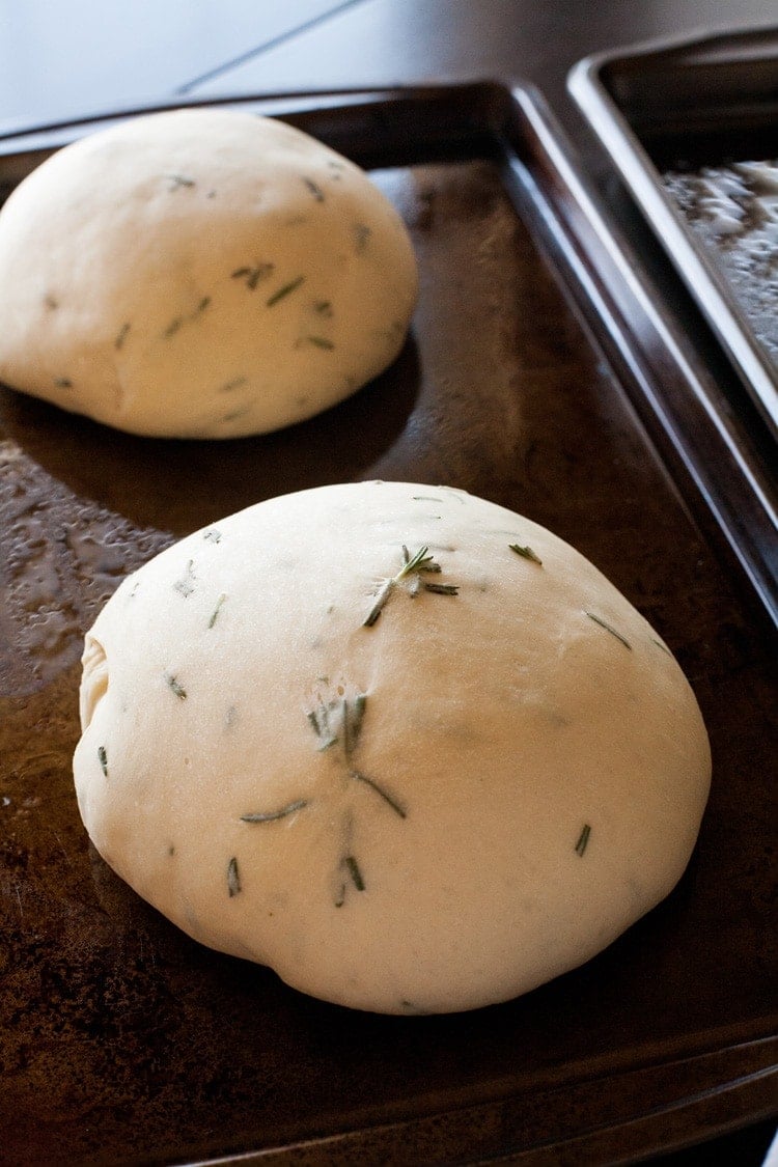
Which object lies further away from the lens, the point at 24,237 or the point at 517,653?
a) the point at 517,653
b) the point at 24,237

b)

Which object lies further away from the lens, the point at 95,194 or the chopped rosemary piece near 405,573?
a) the point at 95,194
b) the chopped rosemary piece near 405,573

a)

Give the 3D distance separating the round bread dough near 387,748 and the chopped rosemary piece near 405,573.
a) 4.2 in
b) 1.9 in

b)

